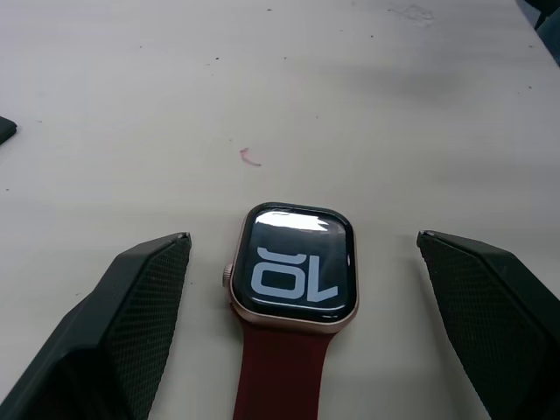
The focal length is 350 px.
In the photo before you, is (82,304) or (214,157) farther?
(214,157)

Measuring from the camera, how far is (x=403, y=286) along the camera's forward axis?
0.108 m

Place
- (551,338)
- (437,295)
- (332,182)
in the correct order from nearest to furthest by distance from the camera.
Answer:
(551,338)
(437,295)
(332,182)

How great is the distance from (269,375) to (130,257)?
47 millimetres

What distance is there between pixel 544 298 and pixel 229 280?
0.073 metres

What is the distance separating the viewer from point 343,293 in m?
0.094

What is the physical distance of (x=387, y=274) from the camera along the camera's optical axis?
11.0 centimetres

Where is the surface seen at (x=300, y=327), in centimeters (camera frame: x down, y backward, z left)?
(3.2, -9.3, -0.7)

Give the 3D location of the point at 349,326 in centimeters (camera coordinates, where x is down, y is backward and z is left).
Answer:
(3.4, -9.9, -2.1)

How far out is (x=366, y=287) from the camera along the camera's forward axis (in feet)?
0.352

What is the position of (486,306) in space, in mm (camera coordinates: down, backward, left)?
(20, -70, -44)

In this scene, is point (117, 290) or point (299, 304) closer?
point (117, 290)

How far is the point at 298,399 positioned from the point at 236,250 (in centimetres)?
4.4

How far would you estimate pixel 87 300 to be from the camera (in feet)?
0.204

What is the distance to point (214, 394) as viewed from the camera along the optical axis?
0.286 feet

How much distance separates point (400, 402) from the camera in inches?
3.46

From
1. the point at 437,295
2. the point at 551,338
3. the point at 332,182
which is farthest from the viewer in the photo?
the point at 332,182

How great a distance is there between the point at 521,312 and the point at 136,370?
72 millimetres

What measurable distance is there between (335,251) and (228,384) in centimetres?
4.7

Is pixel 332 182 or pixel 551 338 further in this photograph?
pixel 332 182

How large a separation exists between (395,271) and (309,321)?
3.7cm

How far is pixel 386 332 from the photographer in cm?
9.9

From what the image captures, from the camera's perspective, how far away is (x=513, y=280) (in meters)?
0.066
